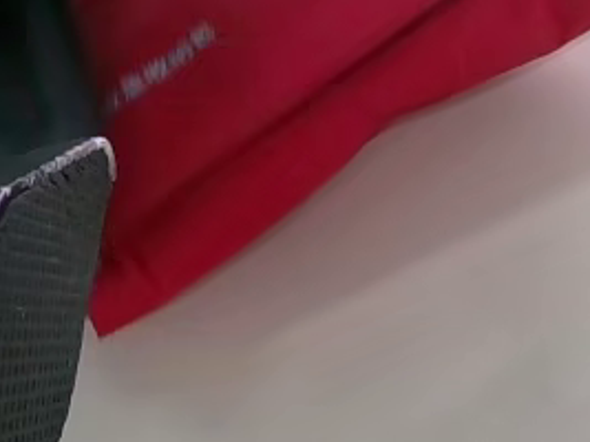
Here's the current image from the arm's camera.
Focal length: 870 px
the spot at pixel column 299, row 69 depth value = 201 mm.
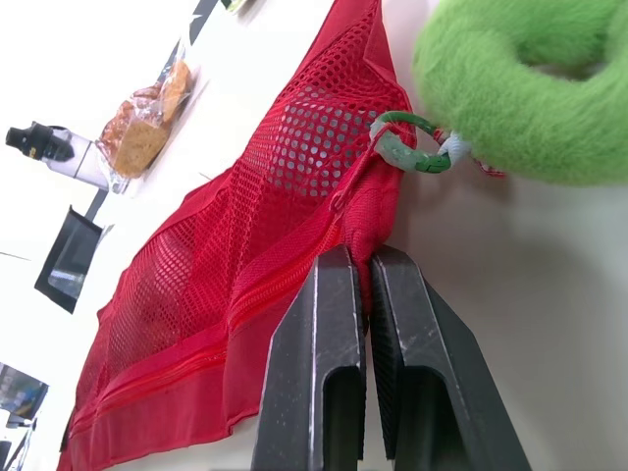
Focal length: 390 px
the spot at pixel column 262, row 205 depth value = 137 mm.
